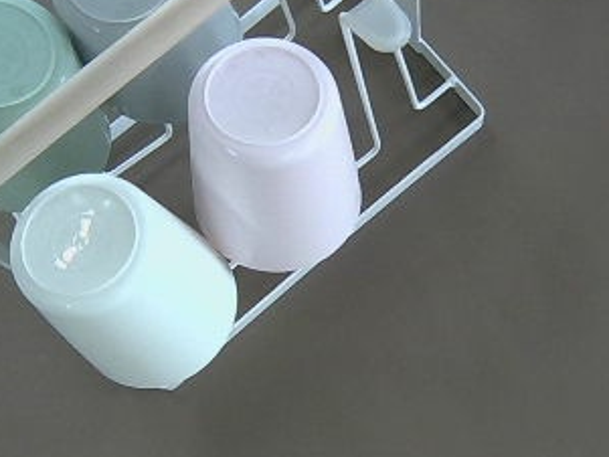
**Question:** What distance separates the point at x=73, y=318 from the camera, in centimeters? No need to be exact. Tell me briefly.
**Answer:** The depth of the point at x=73, y=318 is 36 cm.

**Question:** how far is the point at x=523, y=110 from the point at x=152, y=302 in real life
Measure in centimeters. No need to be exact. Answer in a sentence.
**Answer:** The segment joining the point at x=152, y=302 and the point at x=523, y=110 has a length of 25 cm.

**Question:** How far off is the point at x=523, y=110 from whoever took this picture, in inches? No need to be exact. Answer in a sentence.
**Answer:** Relative to the camera, the point at x=523, y=110 sits at a depth of 20 in.

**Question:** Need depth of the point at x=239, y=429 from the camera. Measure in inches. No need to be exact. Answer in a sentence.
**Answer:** The camera is separated from the point at x=239, y=429 by 19 in.

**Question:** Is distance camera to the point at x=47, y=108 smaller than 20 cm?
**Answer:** No.

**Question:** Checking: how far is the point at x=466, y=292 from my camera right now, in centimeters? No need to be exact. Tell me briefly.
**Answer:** The point at x=466, y=292 is at a depth of 50 cm.

